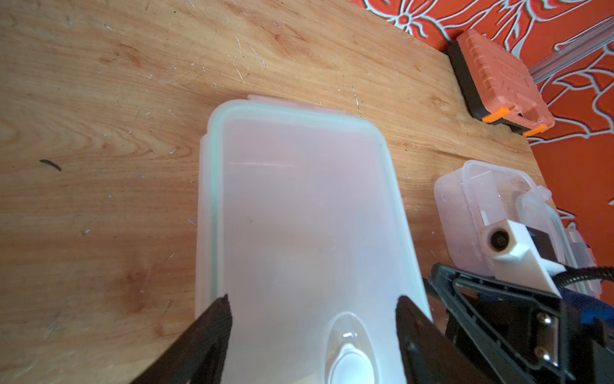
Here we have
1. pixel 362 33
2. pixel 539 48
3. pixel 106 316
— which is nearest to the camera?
pixel 106 316

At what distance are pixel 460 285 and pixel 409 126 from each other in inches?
9.83

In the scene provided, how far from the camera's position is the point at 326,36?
322mm

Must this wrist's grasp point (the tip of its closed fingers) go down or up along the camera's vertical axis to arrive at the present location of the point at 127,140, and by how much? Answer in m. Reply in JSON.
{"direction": "up", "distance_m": 0.083}

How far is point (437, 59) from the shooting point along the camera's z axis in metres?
0.469

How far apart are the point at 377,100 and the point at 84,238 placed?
0.347 metres

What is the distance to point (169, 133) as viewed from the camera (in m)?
0.183

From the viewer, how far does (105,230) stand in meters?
0.146

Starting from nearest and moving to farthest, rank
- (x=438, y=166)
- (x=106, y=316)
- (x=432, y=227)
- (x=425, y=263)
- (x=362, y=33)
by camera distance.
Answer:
(x=106, y=316), (x=425, y=263), (x=432, y=227), (x=438, y=166), (x=362, y=33)

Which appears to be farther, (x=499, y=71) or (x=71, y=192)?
(x=499, y=71)

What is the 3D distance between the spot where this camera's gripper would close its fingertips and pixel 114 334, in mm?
132

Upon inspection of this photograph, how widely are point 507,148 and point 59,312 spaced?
713 millimetres

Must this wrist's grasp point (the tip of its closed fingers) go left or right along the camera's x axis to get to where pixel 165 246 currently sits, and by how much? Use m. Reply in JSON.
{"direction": "left", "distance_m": 0.107}

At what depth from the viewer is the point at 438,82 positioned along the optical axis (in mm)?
437

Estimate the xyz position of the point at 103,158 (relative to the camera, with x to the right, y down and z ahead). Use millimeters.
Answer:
(-153, -19, 158)

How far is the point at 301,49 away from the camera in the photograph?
0.950 feet

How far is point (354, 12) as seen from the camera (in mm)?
378

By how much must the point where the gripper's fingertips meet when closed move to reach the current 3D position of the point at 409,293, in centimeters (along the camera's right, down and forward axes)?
(9.8, 5.0, 11.9)

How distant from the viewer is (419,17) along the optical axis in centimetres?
45.6

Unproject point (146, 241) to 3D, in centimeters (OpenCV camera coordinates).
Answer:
(-11.7, 3.7, 15.4)

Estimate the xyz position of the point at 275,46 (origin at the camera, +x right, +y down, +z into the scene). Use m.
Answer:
(-0.044, -0.163, 0.269)

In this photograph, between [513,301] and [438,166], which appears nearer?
[513,301]

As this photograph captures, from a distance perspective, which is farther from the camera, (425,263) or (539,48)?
(539,48)

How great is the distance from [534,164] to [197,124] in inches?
29.14

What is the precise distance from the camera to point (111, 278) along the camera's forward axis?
140 mm

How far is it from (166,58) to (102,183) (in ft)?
0.401

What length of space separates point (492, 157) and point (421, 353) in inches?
20.15
